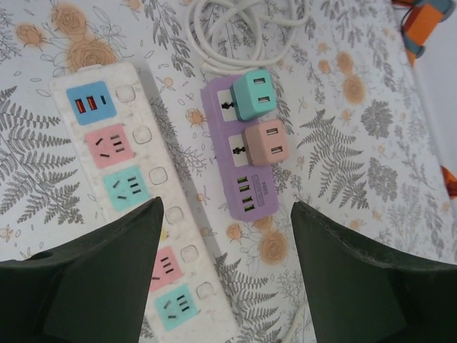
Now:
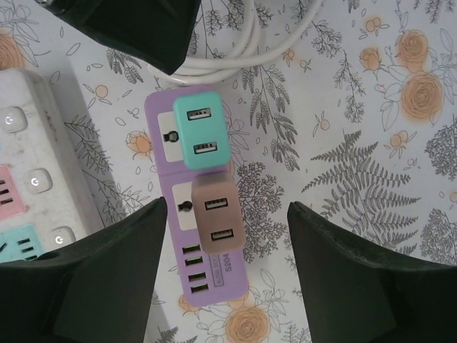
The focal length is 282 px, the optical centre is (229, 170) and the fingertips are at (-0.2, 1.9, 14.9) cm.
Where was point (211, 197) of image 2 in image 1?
[269, 127]
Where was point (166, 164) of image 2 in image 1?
[224, 123]
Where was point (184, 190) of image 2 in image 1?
[237, 139]
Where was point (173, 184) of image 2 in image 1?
[229, 136]
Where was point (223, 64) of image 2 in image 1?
[251, 63]
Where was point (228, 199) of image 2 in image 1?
[278, 128]
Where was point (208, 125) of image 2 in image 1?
[264, 87]
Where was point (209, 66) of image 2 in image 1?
[243, 64]
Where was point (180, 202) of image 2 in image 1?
[233, 148]
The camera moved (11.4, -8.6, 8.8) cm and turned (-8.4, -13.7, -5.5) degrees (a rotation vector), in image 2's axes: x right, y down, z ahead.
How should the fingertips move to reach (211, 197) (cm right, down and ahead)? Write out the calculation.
Match in image 1: (269, 127)
Lens distortion: small
With the camera's turn undone = (269, 127) rotated by (8.4, 13.7, 5.5) degrees = (351, 87)
Parallax in x = 351 - 211 = 140 px
Pixels from centre = 351 - 229 = 122 px
Depth = (focal length * move right - pixels from centre * move ahead) / parallax = (282 * 11.4 - 122 * 8.8) / 140 = (3214.8 - 1073.6) / 140 = 2141.2 / 140 = 15.3 cm
Right of the camera = (x - centre x) * depth / focal length = (211 - 229) * 15.3 / 282 = -1.0 cm
Down from the camera = (y - centre y) * depth / focal length = (197 - 170) * 15.3 / 282 = 1.5 cm
Offset = (right, down, depth) - fingertips = (-1.0, 1.5, 15.3) - (-0.2, 1.9, 14.9) = (-0.8, -0.4, 0.4) cm
If I closed now, would that point be between the fingertips? maybe
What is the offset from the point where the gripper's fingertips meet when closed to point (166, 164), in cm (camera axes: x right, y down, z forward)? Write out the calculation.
Match in image 1: (224, 123)
Lens distortion: small
With the camera's turn undone = (224, 123) rotated by (8.4, 13.7, 5.5) degrees = (301, 80)
Parallax in x = 301 - 166 = 135 px
Pixels from centre = 301 - 229 = 72 px
Depth = (focal length * move right - pixels from centre * move ahead) / parallax = (282 * 11.4 - 72 * 8.8) / 135 = (3214.8 - 633.6) / 135 = 2581.2 / 135 = 19.1 cm
Right of the camera = (x - centre x) * depth / focal length = (166 - 229) * 19.1 / 282 = -4.3 cm
Down from the camera = (y - centre y) * depth / focal length = (164 - 170) * 19.1 / 282 = -0.4 cm
Offset = (right, down, depth) - fingertips = (-4.3, -0.4, 19.1) - (-0.2, 1.9, 14.9) = (-4.1, -2.3, 4.2) cm
If I closed now, would that point be between the fingertips? no
